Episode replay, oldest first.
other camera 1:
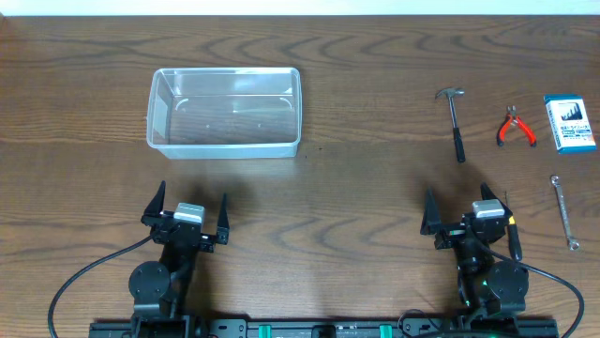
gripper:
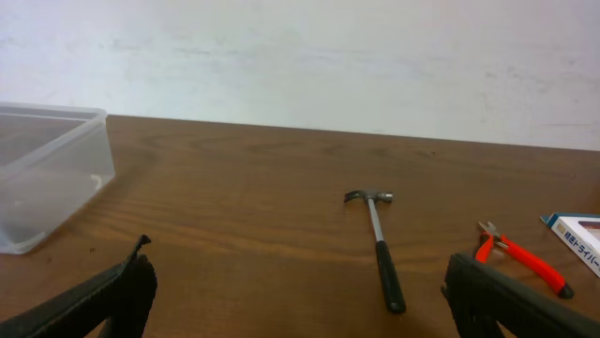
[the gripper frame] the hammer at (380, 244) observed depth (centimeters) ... 33.7
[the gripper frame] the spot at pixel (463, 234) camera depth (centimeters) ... 36.4
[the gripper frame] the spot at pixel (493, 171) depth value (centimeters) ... 49.6
